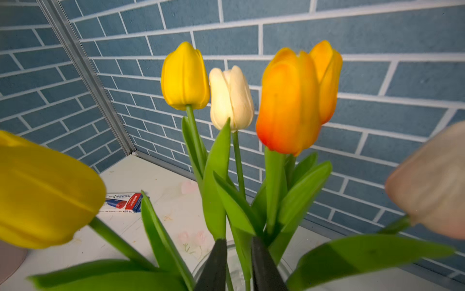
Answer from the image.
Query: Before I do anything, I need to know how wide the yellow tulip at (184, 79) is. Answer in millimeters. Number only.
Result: 31
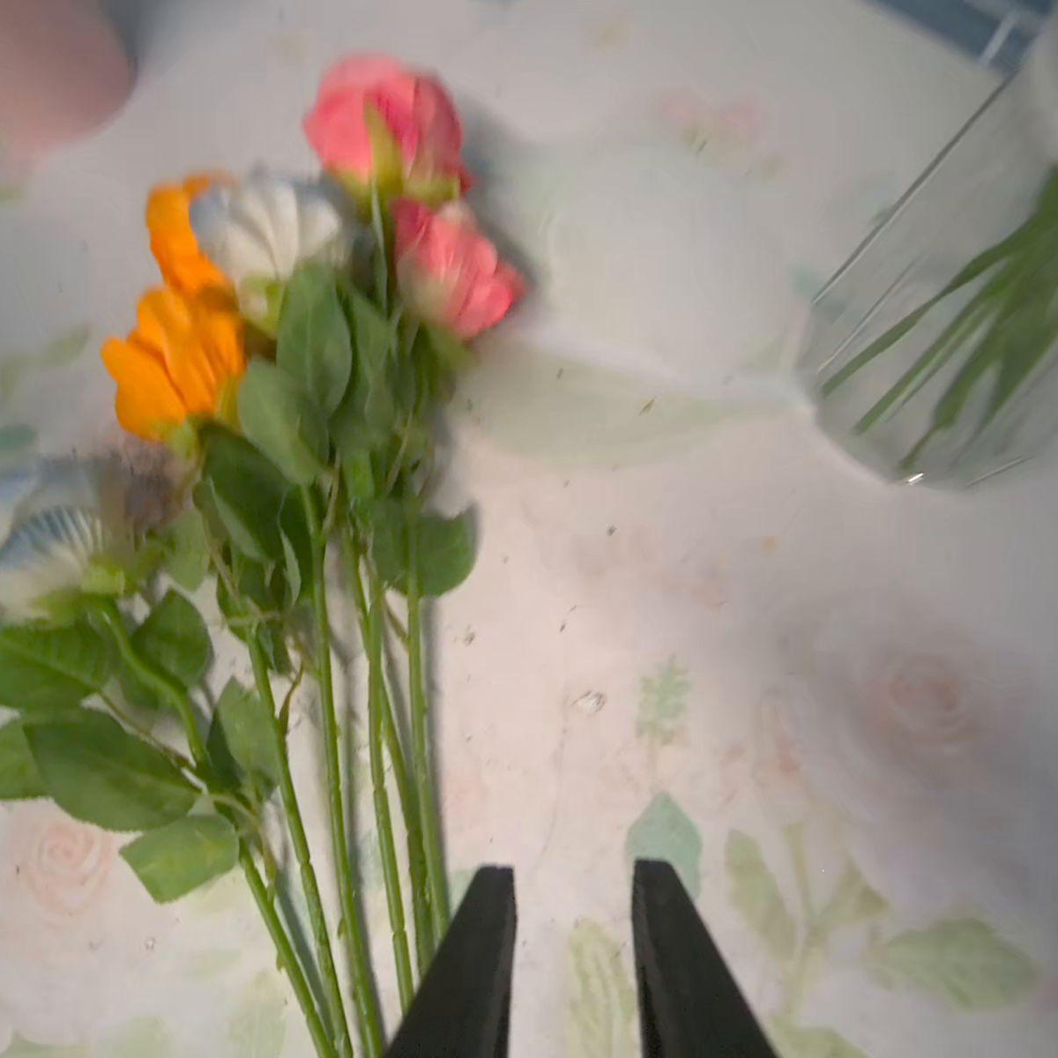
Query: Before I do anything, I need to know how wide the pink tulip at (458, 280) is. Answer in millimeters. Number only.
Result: 43
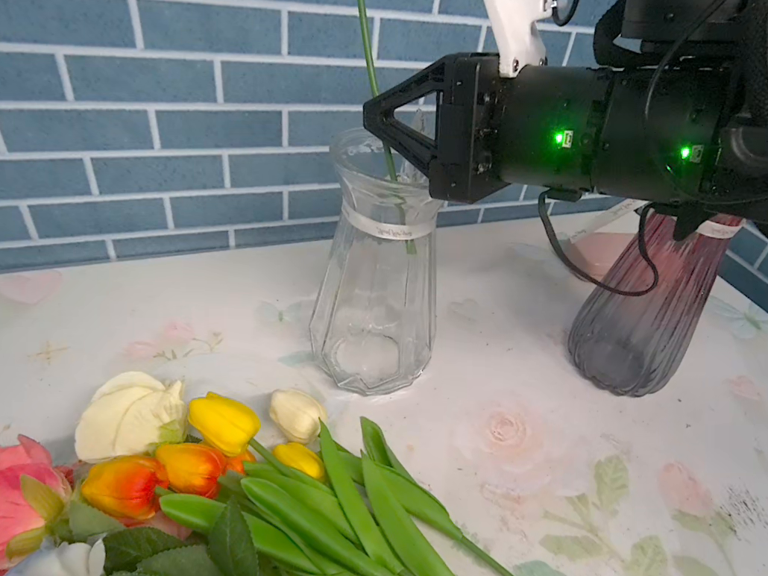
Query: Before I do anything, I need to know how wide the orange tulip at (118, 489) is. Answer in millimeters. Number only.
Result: 41
